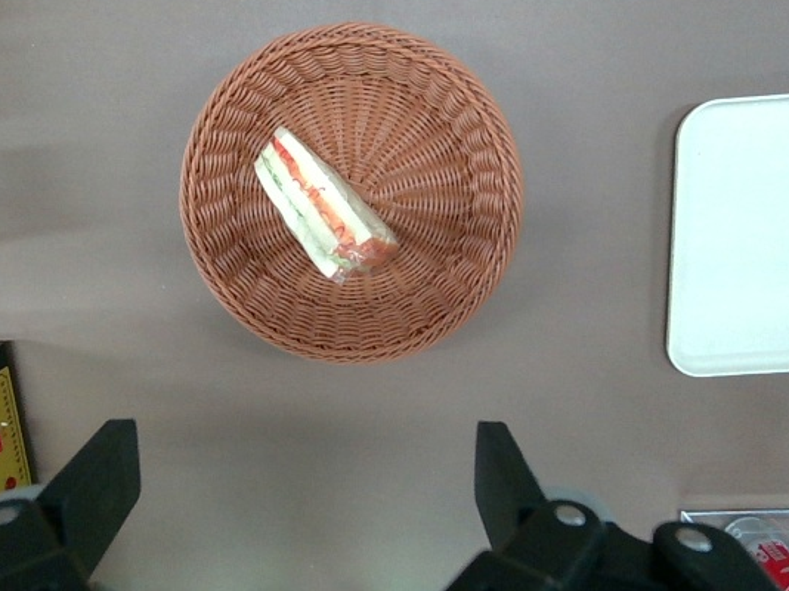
Is the robot hand farther left than the basket @ (223, 118)? (Y/N)
Answer:
N
How must the sandwich @ (322, 206) translate in the camera frame (left/right, up/down, forward/back) to arrive where the basket @ (223, 118) is? Measure in centimeters.
Answer:
8.6 to the left, 7.7 up, 4.0 forward
